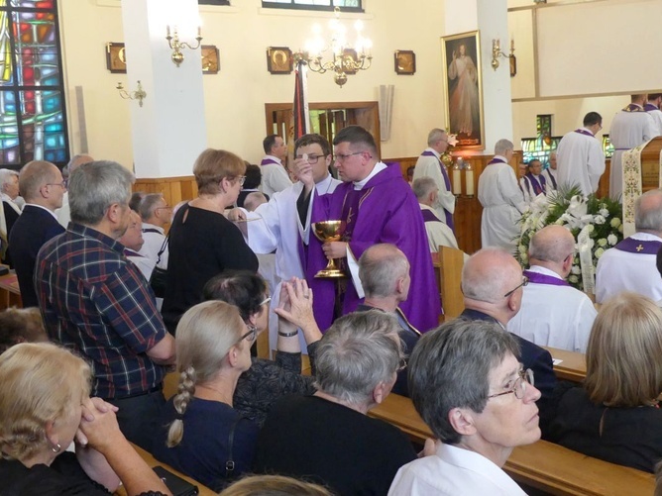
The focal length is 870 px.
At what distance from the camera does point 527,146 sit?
1659 centimetres

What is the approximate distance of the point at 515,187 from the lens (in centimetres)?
1095

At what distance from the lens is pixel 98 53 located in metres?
12.0

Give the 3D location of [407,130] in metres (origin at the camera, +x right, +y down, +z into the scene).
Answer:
(1.33, -2.04, 15.05)

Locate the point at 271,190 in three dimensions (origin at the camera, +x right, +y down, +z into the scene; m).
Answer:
(-0.72, -0.69, 10.45)

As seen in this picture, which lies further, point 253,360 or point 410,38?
point 410,38

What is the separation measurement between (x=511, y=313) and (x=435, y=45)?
1260 centimetres

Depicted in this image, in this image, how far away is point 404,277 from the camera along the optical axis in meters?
3.61

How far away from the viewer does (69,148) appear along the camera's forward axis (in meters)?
11.9

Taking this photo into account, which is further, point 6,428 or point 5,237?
point 5,237

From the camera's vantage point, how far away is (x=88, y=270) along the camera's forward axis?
3.13m

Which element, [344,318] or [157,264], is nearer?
[344,318]

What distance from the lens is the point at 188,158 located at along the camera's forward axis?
9807 mm

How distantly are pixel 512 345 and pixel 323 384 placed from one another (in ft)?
1.89

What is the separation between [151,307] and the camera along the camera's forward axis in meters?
3.20

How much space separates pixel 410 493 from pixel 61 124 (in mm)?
10865

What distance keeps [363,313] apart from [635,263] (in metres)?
2.55

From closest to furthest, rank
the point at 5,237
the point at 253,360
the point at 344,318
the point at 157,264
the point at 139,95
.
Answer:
the point at 344,318, the point at 253,360, the point at 157,264, the point at 5,237, the point at 139,95

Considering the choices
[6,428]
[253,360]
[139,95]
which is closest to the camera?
[6,428]

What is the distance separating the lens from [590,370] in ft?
8.86

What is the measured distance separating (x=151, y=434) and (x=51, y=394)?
26.6 inches

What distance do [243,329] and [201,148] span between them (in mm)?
7239

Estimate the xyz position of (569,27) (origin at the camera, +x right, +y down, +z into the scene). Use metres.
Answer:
(3.25, -3.01, 11.83)
